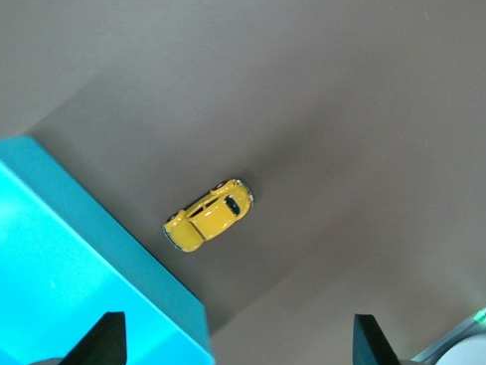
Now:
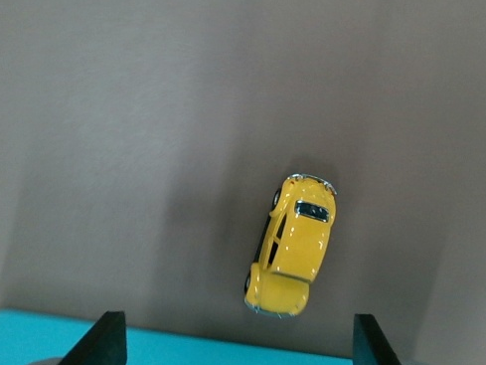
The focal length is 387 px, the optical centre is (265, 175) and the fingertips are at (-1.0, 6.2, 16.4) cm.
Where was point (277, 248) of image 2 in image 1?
[201, 211]
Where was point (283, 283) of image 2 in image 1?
[191, 231]
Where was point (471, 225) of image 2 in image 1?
[312, 270]
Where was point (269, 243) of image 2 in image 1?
[199, 205]
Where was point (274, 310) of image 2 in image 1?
[175, 242]
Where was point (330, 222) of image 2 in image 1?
[238, 217]
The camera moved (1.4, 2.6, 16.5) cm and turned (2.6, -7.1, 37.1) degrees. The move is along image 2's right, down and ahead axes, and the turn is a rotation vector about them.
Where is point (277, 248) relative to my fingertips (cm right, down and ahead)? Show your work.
Match in image 1: (201, 211)
Lens distortion: small
Without the rotation = (201, 211) rotated by (-2.6, 7.1, -37.1) degrees = (286, 244)
Shift in x = 286 - 277 = 9 px, too small to triangulate
Estimated depth: about 26.6 cm
Right of the camera = (x - centre x) * depth / focal length = (277 - 265) * 26.6 / 387 = 0.8 cm
Down from the camera = (y - centre y) * depth / focal length = (248 - 175) * 26.6 / 387 = 5.0 cm
From the fingertips = (right, down, depth) - fingertips = (0.8, 5.0, 26.6) - (-1.0, 6.2, 16.4) = (1.8, -1.2, 10.2) cm
Between the fingers? no
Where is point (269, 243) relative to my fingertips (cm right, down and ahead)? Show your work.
Match in image 1: (199, 205)
Lens distortion: small, but the shift is too small to rely on once the turn is undone
Estimated depth: about 27.2 cm
Right of the camera = (x - centre x) * depth / focal length = (269 - 265) * 27.2 / 387 = 0.3 cm
Down from the camera = (y - centre y) * depth / focal length = (243 - 175) * 27.2 / 387 = 4.8 cm
From the fingertips = (right, down, depth) - fingertips = (0.3, 4.8, 27.2) - (-1.0, 6.2, 16.4) = (1.3, -1.4, 10.8) cm
Between the fingers? no
